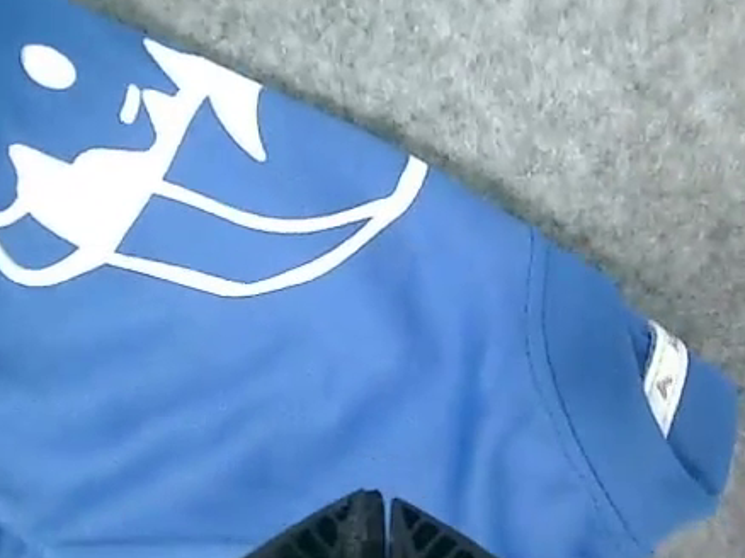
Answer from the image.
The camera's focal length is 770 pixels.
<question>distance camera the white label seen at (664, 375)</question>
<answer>Approximately 20.7 cm.</answer>
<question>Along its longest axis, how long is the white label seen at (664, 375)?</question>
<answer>2.6 cm, roughly.</answer>
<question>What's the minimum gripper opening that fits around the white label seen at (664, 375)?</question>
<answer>Probably around 1.2 cm.</answer>
